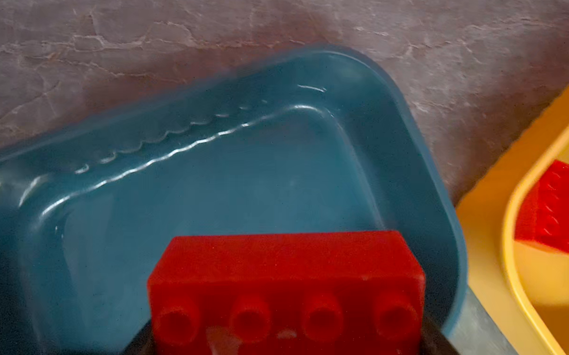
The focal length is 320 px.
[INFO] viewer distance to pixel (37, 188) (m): 0.180
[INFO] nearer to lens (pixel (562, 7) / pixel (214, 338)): pixel (214, 338)
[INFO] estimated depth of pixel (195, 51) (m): 0.224
